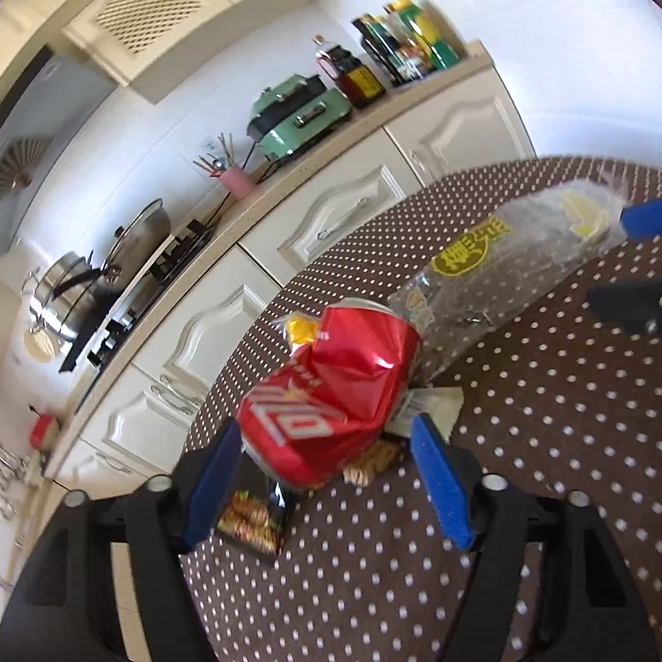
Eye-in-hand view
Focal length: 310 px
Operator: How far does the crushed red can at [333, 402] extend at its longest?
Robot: 0.097m
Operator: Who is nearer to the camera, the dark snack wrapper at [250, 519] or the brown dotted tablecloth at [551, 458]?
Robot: the brown dotted tablecloth
